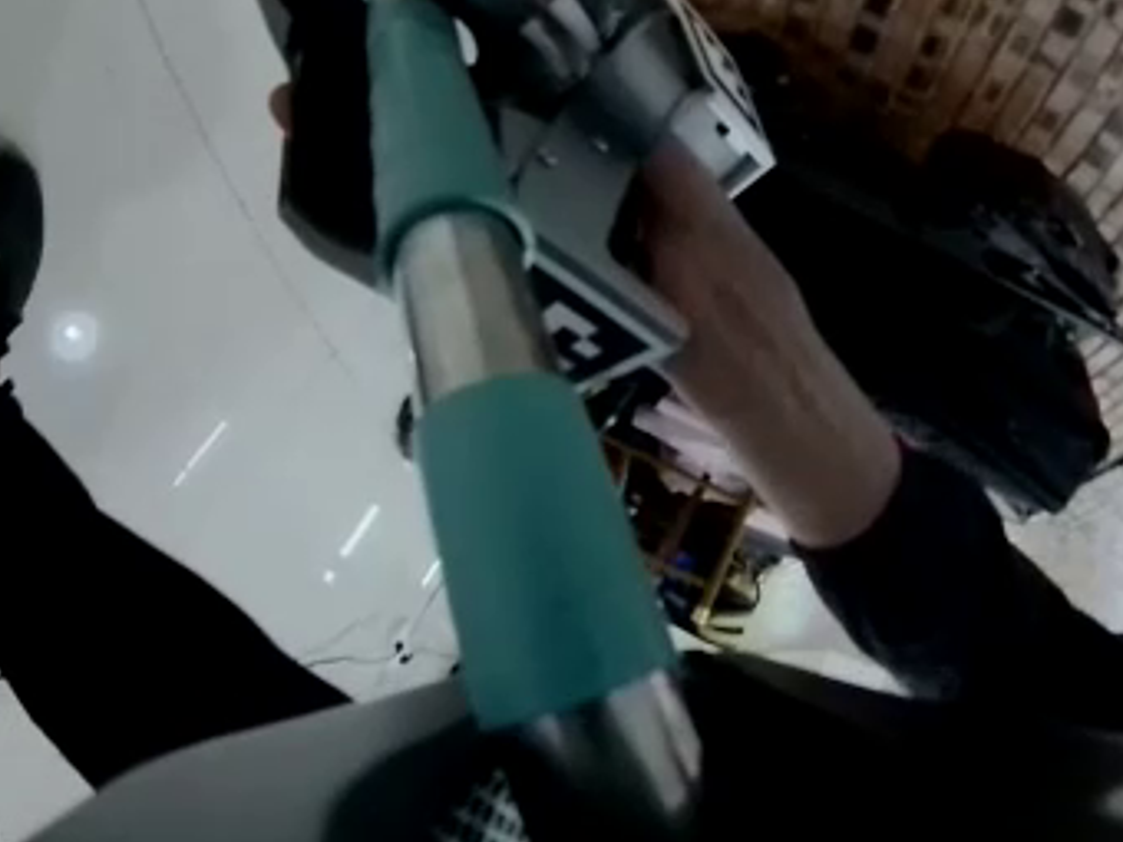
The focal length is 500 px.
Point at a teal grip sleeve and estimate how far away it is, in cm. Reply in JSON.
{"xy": [553, 612], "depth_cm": 8.2}
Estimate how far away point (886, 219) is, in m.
0.564
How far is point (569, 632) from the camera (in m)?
0.081
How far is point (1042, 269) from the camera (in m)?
0.515
